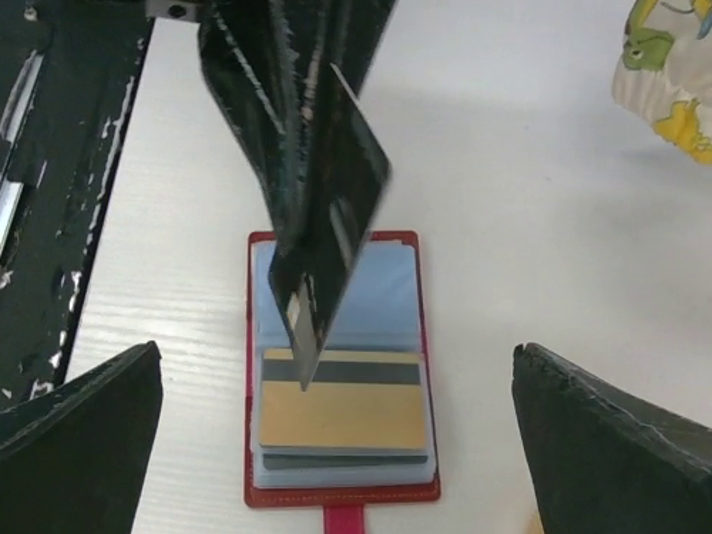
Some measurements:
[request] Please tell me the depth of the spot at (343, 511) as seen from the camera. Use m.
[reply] 0.313 m.
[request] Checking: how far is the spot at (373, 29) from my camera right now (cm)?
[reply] 18.0 cm.
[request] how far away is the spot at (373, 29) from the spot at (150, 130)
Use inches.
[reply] 10.2 in.
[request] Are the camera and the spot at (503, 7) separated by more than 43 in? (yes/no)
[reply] No.
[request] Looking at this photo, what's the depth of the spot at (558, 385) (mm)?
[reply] 119 mm.
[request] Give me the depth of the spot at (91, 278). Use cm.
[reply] 35.1 cm.
